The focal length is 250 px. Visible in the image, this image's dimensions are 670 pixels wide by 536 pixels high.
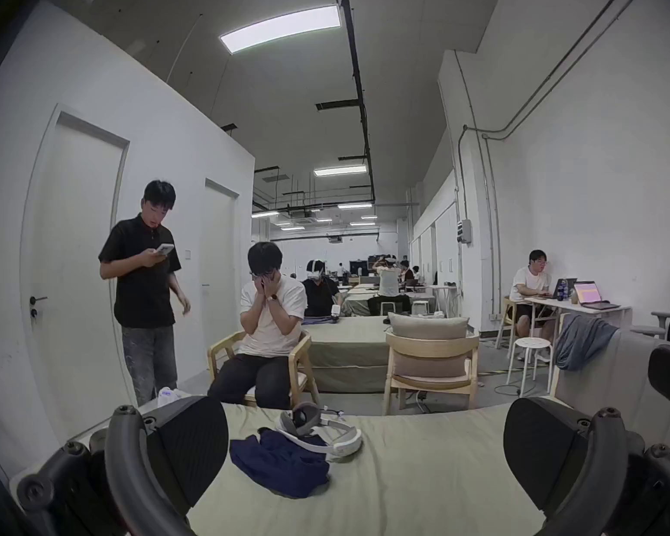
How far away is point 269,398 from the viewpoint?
1.049 m

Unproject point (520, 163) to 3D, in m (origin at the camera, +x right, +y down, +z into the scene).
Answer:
(2.634, -1.599, 2.705)

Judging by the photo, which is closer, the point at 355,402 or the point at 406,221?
the point at 355,402

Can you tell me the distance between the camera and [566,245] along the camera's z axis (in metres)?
1.894

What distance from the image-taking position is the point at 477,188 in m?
3.196

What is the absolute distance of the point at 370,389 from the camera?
191.1 cm

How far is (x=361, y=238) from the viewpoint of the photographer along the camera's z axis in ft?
25.630

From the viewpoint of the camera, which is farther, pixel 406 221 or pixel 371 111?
pixel 406 221

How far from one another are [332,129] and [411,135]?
2377 millimetres

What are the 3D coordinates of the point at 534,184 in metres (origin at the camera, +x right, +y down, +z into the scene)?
(2.601, -1.177, 2.434)

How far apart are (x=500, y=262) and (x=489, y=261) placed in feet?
0.573

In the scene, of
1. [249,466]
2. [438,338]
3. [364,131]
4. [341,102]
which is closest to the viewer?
[249,466]

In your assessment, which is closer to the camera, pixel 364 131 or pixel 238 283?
pixel 238 283

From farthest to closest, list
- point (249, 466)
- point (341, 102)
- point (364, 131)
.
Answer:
point (341, 102) → point (364, 131) → point (249, 466)

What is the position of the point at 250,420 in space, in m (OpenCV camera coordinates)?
(-0.369, 0.623, 0.864)

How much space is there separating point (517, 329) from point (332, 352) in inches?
81.61

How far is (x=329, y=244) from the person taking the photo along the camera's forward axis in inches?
314.05

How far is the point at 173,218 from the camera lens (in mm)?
2162

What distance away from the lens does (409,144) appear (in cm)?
714.4

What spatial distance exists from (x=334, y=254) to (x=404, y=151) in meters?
4.281

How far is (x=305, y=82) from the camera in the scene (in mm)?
4506

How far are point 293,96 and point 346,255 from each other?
4913 mm

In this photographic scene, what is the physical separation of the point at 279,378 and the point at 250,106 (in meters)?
6.394
